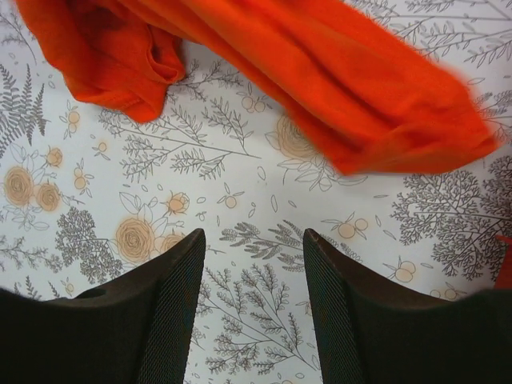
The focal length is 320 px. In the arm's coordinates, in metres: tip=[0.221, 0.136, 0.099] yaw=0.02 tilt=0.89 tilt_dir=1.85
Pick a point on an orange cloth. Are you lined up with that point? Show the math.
Orange cloth: pixel (376, 107)
Spot straight below the gripper: (291, 218)
Gap right in the image ≈ 0.058 m
Gap up in the image ≈ 0.074 m
Image right, in the arm's axes = (cos(yaw), sin(yaw)) = (cos(0.02), sin(0.02)) = (1.000, 0.020)
Image up, in the arm's axes = (-sin(yaw), cos(yaw)) = (-0.020, 1.000)
Move = gap right × image right + gap up × image up = 0.058 × (1.000, 0.020) + 0.074 × (-0.020, 1.000) = (0.057, 0.075) m
Goal = tip + move = (0.221, 0.136) + (0.057, 0.075) = (0.278, 0.211) m
Distance to move = √(0.057² + 0.075²) = 0.094 m
Lined up (within 0.02 m)? 0.094 ≥ 0.02, so no
